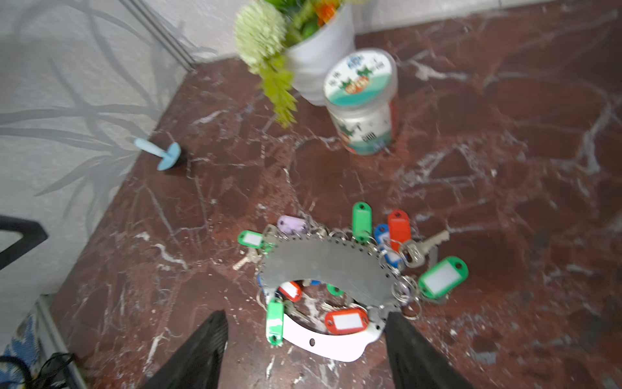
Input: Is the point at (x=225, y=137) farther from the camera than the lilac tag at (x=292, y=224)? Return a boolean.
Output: True
